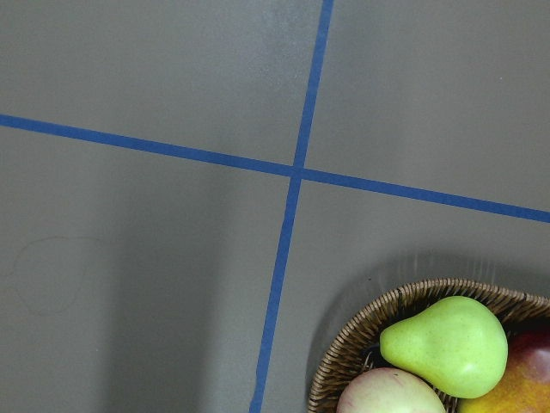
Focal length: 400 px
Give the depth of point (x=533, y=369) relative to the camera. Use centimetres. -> About 29.9 cm
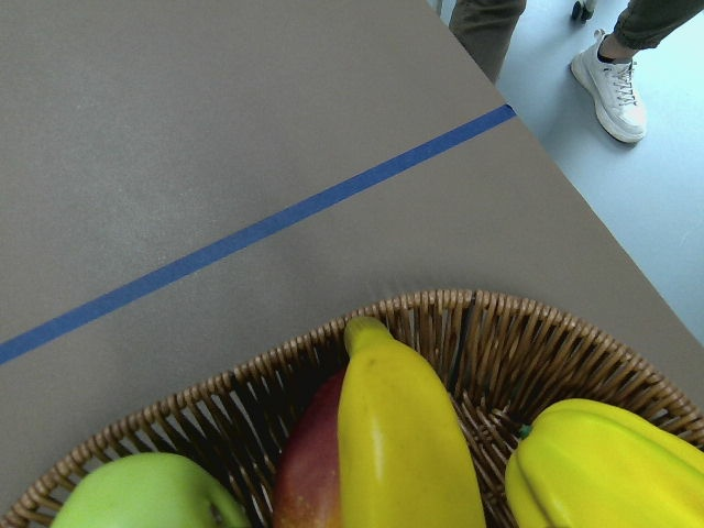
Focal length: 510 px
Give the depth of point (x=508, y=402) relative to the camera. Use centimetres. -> About 23.7 cm
